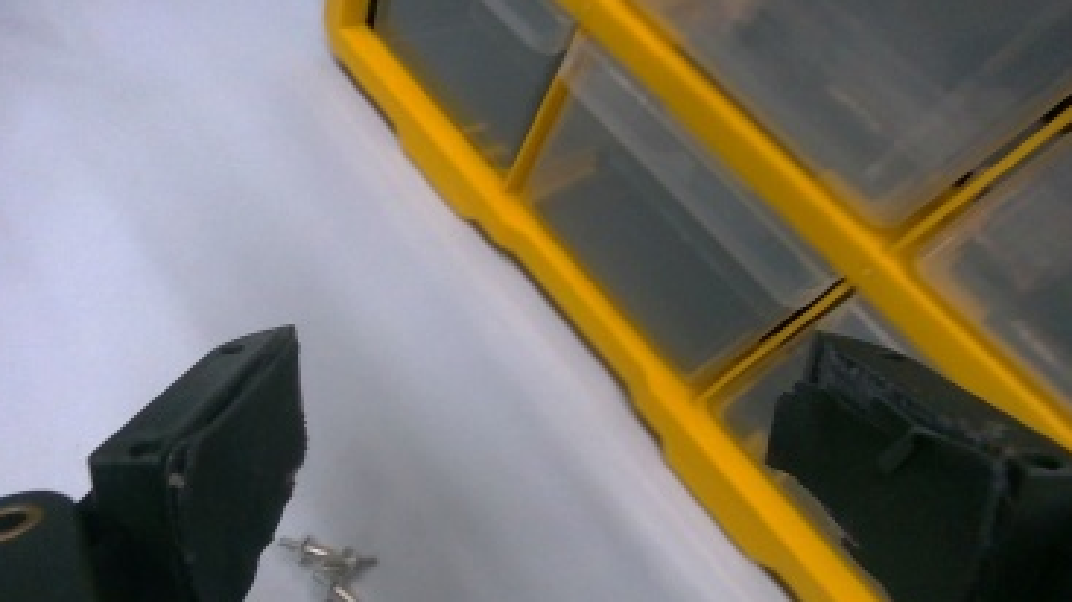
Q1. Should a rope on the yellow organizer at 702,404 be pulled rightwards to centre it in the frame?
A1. no

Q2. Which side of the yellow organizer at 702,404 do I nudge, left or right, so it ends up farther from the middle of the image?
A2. left

